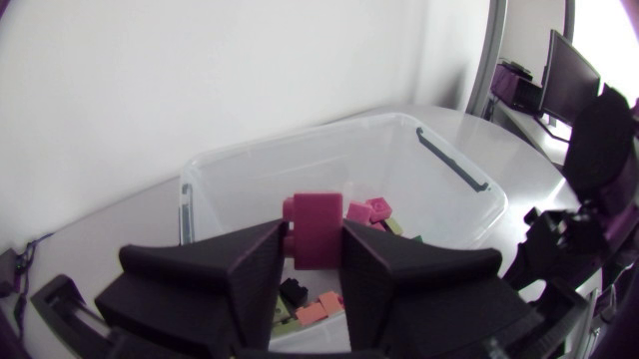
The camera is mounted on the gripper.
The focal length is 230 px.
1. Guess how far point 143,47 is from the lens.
Approx. 27.4 centimeters.
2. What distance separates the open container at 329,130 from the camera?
Approx. 24.7 centimeters.
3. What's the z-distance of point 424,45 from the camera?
Approx. 70.4 centimeters.
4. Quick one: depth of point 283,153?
Approx. 23.7 centimeters.
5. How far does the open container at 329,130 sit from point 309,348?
Approx. 26.4 centimeters.
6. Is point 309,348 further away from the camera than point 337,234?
Yep.
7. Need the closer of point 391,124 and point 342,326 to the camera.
Point 342,326.
